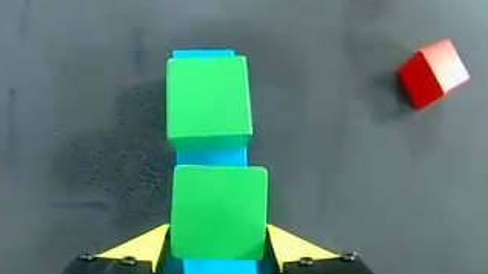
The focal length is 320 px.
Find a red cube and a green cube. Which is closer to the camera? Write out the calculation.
Red cube: pixel (436, 70), depth ≈ 15.6 cm
Green cube: pixel (217, 200), depth ≈ 10.0 cm
Depths: 10.0 < 15.6
Closer to the camera: green cube
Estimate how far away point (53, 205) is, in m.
0.16
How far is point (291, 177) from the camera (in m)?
0.17
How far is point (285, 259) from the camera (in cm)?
8.4
